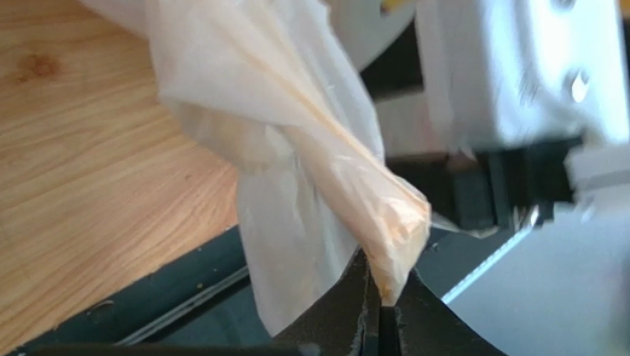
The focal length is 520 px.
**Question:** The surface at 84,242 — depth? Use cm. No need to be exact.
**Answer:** 27 cm

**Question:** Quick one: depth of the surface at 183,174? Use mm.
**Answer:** 294 mm

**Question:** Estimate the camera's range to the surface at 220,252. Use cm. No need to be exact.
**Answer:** 32 cm

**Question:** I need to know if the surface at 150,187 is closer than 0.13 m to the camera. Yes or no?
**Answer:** no

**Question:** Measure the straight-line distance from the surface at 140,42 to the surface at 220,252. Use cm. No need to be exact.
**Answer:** 13 cm

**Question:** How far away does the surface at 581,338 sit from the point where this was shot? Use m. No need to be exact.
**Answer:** 0.64 m

